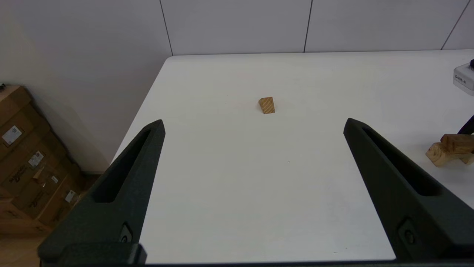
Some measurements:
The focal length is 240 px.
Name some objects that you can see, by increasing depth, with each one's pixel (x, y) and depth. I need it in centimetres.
small wooden block: [455, 144], 36.6 cm
small wooden block: [437, 153], 38.8 cm
small wooden block: [266, 104], 50.8 cm
brown cardboard box: [8, 165], 86.3 cm
brown cardboard box: [13, 98], 86.8 cm
brown cardboard box: [15, 129], 88.4 cm
brown cardboard box: [33, 198], 97.1 cm
brown cardboard box: [14, 226], 101.2 cm
brown cardboard box: [49, 152], 104.0 cm
brown cardboard box: [63, 200], 113.3 cm

